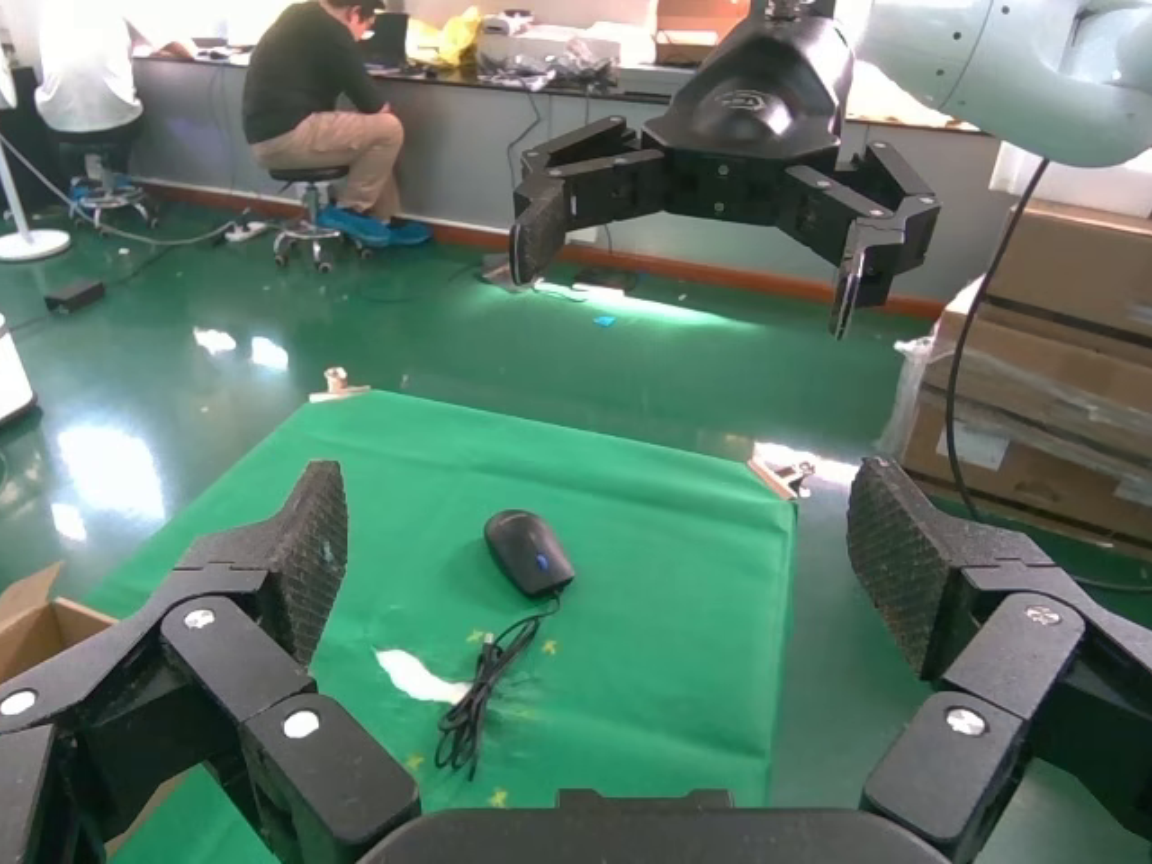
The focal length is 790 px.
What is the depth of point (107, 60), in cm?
353.3
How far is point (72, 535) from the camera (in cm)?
202.6
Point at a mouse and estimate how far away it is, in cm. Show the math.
Location: (530, 557)
Edges: (503, 569), (555, 534)
Span in the image = √((555 - 503)² + (569 - 534)²) = 63 px
Physical span ≈ 6.5 cm
Depth = focal length × physical span / span in the image = 790 × 6.5 / 63 = 81.5 cm
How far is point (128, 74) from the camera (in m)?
3.667
